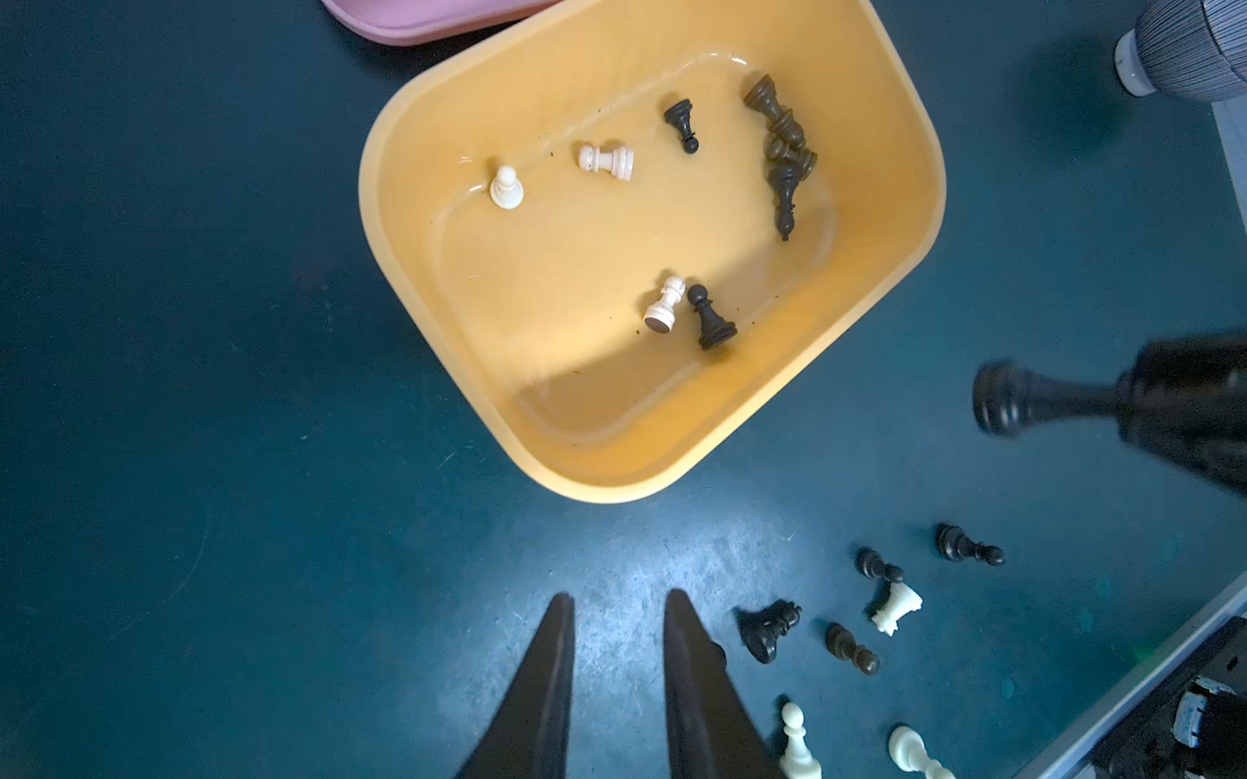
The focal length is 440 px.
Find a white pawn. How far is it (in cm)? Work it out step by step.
Position in the image: (595, 160)
Edge pixels: (578, 160), (633, 164)
Span in the image = √((633 - 578)² + (164 - 160)²) = 55 px
Real span ≈ 2.8 cm
Depth = focal length · real span / span in the image = 440 · 2.8 / 55 = 22.4 cm
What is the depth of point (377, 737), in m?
0.193
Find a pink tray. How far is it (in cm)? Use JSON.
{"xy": [413, 28], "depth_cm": 19.9}
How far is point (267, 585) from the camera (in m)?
0.185
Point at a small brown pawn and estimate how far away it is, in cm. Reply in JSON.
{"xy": [842, 644], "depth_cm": 24.8}
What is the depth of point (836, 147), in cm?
24.5
